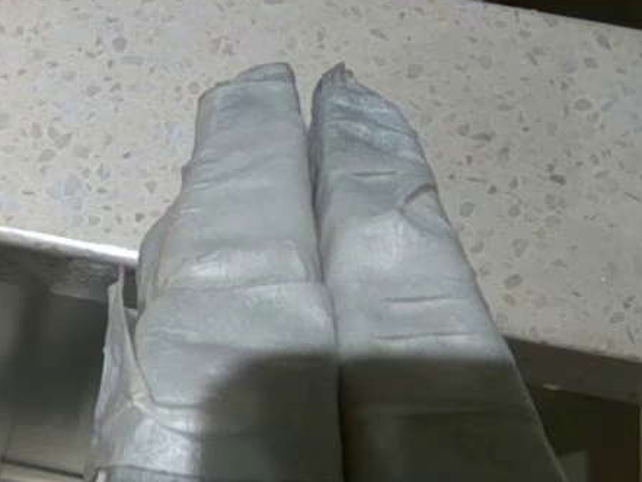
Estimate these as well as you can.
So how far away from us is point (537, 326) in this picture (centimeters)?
Looks like 21.6 centimeters.
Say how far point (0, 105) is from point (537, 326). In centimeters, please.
Around 13.2 centimeters, point to point.
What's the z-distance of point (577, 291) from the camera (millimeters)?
About 221 millimeters from the camera.
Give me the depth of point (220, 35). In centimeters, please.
Point (220, 35) sits about 22.9 centimeters away.
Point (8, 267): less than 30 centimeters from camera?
yes
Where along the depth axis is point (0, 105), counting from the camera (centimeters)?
Roughly 21.2 centimeters from the viewpoint.
